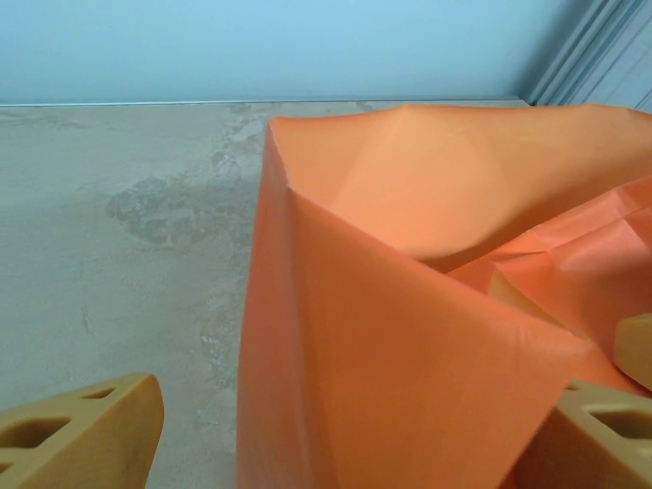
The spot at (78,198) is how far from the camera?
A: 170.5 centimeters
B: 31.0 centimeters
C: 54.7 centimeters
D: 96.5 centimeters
B

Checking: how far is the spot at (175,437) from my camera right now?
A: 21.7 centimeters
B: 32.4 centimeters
A

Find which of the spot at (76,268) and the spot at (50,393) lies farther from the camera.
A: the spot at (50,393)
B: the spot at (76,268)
B

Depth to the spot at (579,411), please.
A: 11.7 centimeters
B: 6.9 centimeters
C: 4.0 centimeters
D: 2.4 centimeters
B

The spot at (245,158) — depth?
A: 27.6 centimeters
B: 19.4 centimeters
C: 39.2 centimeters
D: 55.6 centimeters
C

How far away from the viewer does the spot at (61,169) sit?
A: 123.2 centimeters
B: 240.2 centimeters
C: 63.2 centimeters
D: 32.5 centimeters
D

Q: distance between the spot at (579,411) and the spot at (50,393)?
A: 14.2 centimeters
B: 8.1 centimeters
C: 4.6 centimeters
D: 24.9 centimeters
D

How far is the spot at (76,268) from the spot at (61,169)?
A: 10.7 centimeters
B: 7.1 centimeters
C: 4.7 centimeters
A

